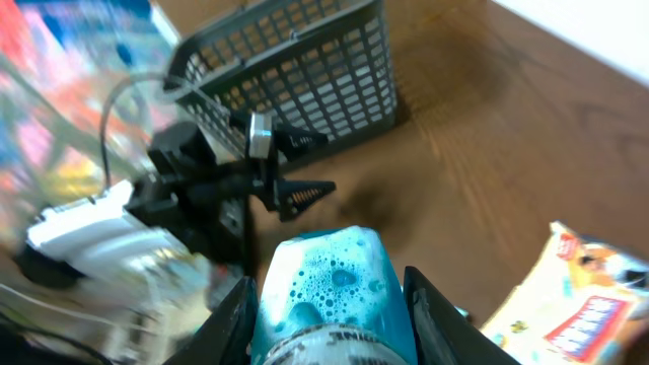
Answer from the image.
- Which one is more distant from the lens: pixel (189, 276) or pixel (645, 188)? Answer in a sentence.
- Of pixel (189, 276) and pixel (645, 188), the one sitting further away is pixel (189, 276).
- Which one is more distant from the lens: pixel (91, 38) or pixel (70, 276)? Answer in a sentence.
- Of pixel (91, 38) and pixel (70, 276), the one sitting further away is pixel (91, 38).
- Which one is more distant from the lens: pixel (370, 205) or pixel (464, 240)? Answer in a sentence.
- Of pixel (370, 205) and pixel (464, 240), the one sitting further away is pixel (370, 205).
